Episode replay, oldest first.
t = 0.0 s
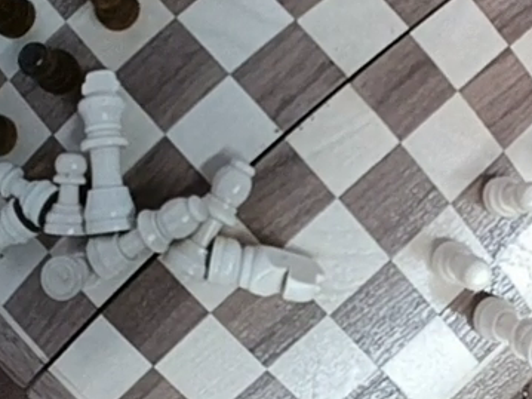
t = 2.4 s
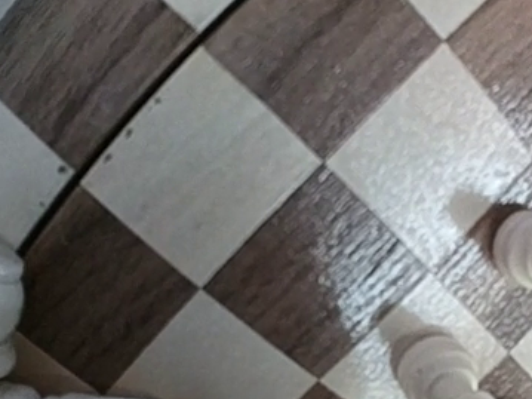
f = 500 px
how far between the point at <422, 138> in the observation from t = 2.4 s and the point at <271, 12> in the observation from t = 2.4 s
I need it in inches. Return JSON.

{"result_in": 1.3}

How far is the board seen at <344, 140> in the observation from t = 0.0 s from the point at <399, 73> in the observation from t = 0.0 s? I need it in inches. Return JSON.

{"result_in": 1.3}

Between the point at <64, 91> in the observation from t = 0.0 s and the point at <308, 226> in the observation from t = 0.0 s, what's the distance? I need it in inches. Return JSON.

{"result_in": 4.0}

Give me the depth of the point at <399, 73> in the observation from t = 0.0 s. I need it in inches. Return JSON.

{"result_in": 6.8}

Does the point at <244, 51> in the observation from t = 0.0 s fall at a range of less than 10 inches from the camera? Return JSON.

{"result": true}

